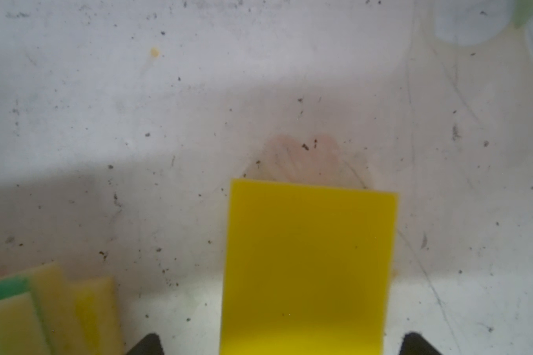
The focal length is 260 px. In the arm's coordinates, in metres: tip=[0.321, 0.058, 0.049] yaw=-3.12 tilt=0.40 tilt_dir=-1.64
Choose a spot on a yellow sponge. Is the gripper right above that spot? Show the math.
Yellow sponge: at (97, 310)
Where the gripper would land: (281, 292)
Error right in the image ~ -0.084 m
Error up in the image ~ 0.000 m
Image right, in the arm's axes = (cos(yaw), sin(yaw)) = (cos(-3.12), sin(-3.12)) = (-1.000, -0.022)
Image up, in the arm's axes = (-sin(yaw), cos(yaw)) = (0.022, -1.000)
Move = error right * image right + error up * image up = -0.084 * (-1.000, -0.022) + 0.000 * (0.022, -1.000) = (0.084, 0.002) m
New position = tip + move = (0.321, 0.058) + (0.084, 0.002) = (0.405, 0.060) m
Distance to move = sqrt(0.084**2 + 0.002**2) = 0.084 m
Lined up (within 0.02 m)? 0.084 >= 0.02, so no
